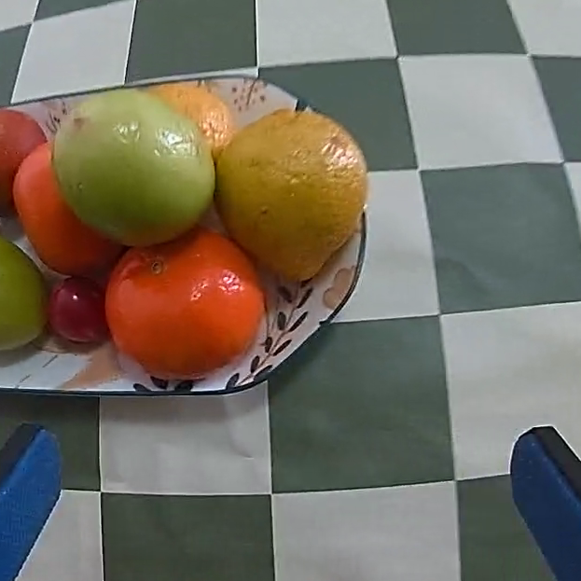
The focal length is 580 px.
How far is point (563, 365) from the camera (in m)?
0.233
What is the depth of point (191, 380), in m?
0.220
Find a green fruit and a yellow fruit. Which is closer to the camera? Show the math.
Green fruit: at (135, 169), depth ≈ 18.0 cm
Yellow fruit: at (290, 177), depth ≈ 20.1 cm
Compare the depths: 18.0 < 20.1
Closer to the camera: green fruit
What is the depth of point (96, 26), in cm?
32.8
